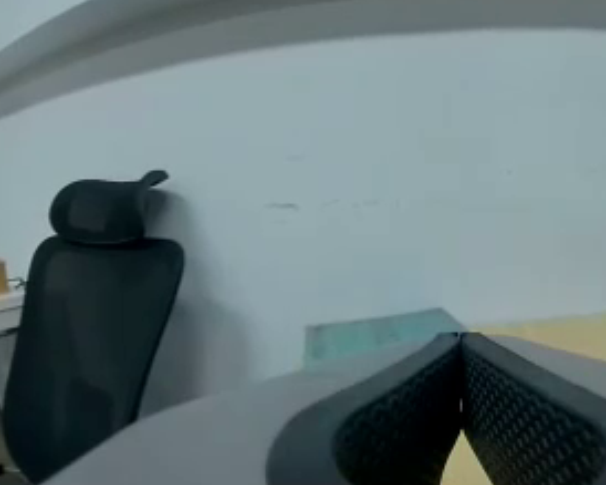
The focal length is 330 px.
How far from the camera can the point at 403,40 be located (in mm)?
580

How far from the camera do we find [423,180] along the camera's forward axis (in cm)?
60.0

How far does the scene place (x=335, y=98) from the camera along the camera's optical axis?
0.66 m

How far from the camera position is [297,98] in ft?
2.29

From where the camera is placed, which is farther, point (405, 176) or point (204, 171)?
point (204, 171)

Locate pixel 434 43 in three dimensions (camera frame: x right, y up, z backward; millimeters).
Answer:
(232, 394, -552)

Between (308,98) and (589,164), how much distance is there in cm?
59.4

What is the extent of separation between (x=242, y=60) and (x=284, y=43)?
4.38 inches

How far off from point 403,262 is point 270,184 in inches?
12.68

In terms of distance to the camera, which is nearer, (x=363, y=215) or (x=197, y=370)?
(x=363, y=215)

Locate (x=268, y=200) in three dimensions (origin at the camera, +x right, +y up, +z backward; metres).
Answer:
(-0.074, 0.087, -0.752)

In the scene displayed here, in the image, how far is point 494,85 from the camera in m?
0.51

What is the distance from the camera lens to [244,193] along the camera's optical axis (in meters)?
0.78

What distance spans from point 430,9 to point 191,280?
81.4cm

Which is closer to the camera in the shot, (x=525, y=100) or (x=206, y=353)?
(x=525, y=100)

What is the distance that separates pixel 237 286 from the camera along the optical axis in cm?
81.4

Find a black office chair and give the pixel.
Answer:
(82, 308)

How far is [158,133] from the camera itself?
0.88 meters
